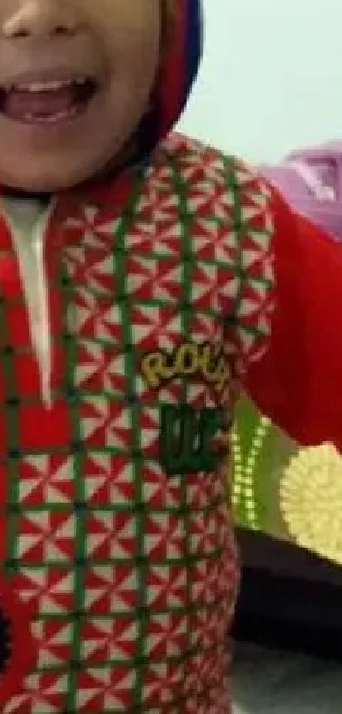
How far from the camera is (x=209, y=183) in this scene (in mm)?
841

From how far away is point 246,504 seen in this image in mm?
1570

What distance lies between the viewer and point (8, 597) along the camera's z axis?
2.61 ft

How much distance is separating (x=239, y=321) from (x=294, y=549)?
0.82 meters

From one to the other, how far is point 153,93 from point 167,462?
15cm

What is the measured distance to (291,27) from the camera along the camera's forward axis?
79.7 inches

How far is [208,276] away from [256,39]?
4.13 ft

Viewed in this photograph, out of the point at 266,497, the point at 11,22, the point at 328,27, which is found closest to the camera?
the point at 11,22

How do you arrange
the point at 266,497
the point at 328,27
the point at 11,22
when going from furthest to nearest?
the point at 328,27 → the point at 266,497 → the point at 11,22

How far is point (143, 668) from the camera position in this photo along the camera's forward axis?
819 millimetres

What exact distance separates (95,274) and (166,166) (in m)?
0.06

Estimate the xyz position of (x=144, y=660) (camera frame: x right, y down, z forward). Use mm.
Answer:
(-11, 124, 819)

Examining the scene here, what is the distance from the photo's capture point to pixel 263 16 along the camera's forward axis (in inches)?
80.3

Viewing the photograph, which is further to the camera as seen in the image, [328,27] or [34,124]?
[328,27]

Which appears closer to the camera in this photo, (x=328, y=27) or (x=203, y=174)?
(x=203, y=174)

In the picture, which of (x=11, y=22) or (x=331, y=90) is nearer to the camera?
(x=11, y=22)

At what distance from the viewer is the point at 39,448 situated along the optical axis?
79 centimetres

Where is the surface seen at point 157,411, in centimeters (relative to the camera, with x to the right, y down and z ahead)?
(-1, 2, 81)

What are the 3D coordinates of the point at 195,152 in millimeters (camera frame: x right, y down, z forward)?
(11, -87, 855)

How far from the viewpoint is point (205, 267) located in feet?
2.70

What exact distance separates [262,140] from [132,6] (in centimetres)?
130

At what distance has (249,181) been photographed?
0.85 meters

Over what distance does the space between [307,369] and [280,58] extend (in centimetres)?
122
